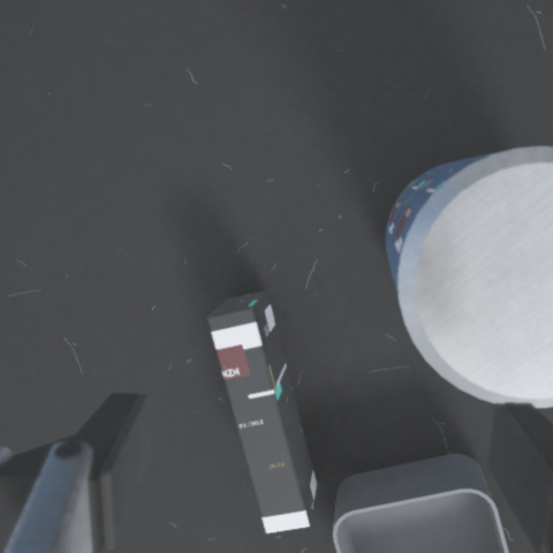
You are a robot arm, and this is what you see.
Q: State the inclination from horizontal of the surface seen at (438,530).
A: 0°.
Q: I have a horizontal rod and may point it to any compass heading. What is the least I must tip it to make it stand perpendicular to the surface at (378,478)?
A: 0°.
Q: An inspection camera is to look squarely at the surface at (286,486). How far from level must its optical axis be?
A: 90°.
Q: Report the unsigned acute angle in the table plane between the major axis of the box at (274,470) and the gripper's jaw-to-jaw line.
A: 74°.
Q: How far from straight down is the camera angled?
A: 12°.
